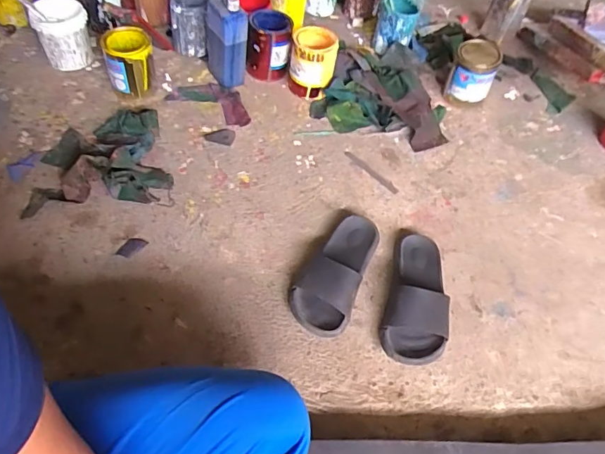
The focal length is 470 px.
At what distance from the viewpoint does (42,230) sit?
0.840 m

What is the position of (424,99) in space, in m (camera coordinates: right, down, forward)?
(0.302, -0.316, 1.187)

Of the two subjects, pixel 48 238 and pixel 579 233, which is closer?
pixel 48 238

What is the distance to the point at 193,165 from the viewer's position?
3.287 feet

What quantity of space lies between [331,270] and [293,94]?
539mm

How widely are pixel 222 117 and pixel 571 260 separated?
0.817 m

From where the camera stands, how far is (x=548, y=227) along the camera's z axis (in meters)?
1.039

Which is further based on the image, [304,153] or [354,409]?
[304,153]

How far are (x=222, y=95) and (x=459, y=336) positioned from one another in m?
0.753

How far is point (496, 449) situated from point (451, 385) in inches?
4.83

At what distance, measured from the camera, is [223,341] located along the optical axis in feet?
2.592

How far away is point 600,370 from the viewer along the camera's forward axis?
85.0 centimetres

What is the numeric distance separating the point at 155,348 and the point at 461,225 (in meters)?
0.673

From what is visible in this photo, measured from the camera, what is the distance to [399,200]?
1036 mm

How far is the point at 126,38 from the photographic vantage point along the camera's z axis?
1.020m

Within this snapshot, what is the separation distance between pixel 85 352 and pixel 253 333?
0.908 feet

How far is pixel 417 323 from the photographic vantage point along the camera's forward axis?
2.642 ft

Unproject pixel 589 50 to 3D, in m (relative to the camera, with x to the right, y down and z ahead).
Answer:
(0.662, -0.408, 1.127)

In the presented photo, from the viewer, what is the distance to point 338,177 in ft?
3.434

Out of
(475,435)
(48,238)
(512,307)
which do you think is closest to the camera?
(475,435)

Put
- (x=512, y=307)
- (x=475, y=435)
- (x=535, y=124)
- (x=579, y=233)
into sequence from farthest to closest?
(x=535, y=124), (x=579, y=233), (x=512, y=307), (x=475, y=435)

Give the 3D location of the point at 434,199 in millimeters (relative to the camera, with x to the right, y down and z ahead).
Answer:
(292, -60, 1057)
